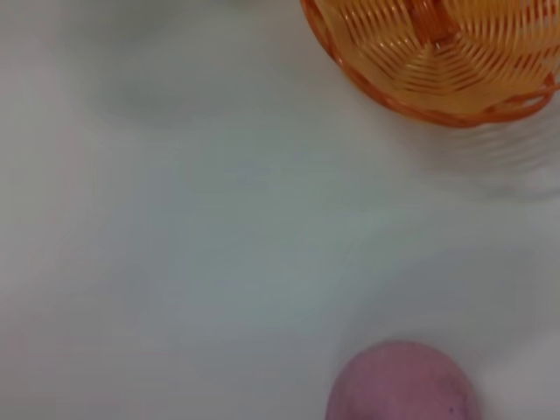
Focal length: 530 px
3D distance between pixel (399, 294) and pixel (165, 365) (m)	0.100
measured distance pixel (497, 102) to pixel (423, 117) (m)	0.031
pixel (267, 56)/pixel (423, 117) closer to camera	pixel (423, 117)
measured depth of pixel (434, 287) (m)	0.221
pixel (165, 365) depth value (m)	0.218
